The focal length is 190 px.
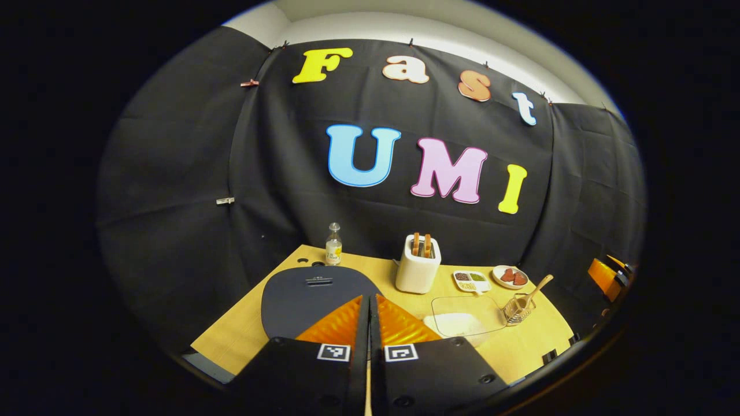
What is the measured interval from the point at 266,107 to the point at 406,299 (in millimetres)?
1167

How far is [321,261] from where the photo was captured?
28.84 inches

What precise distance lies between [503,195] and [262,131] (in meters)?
1.265

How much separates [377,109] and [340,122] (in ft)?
0.600

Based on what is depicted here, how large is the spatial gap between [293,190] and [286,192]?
4.1 centimetres

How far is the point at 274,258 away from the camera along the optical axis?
33.90 inches

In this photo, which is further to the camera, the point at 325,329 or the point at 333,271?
the point at 333,271

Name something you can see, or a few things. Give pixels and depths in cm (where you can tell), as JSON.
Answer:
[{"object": "clear container", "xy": [467, 316]}, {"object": "wooden table", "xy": [231, 341]}, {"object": "white toaster", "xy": [417, 270], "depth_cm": 54.4}, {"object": "small bottle", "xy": [332, 245], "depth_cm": 68.4}, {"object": "chopstick holder", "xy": [516, 309]}, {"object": "small plate", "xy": [510, 276], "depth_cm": 60.4}]

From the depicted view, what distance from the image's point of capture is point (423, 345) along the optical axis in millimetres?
65

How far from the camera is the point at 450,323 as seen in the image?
1.275ft

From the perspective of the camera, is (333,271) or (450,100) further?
(450,100)

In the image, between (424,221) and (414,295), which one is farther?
(424,221)

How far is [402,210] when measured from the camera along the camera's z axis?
0.809 m

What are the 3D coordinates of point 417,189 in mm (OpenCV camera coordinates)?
(211, -111, 789)

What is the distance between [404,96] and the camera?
697mm

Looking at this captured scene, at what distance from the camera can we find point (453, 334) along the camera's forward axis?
0.339 meters

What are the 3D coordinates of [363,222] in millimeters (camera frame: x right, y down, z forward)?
(-26, 55, 820)

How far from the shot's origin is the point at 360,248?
2.771 feet
